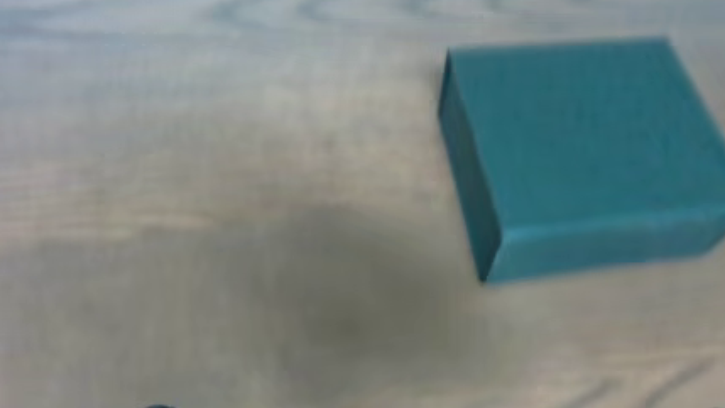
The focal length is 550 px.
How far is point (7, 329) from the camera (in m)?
0.39
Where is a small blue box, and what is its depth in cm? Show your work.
Location: (604, 181)
Endpoints: (451, 168), (719, 133)
Size in the image = sqrt((719 - 451)^2 + (168 - 133)^2) = 270 px
Physical size ≈ 21.4 cm
Depth = focal length * physical size / size in the image = 550 * 21.4 / 270 = 43.6 cm
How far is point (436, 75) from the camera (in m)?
0.54
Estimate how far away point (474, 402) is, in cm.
39.7
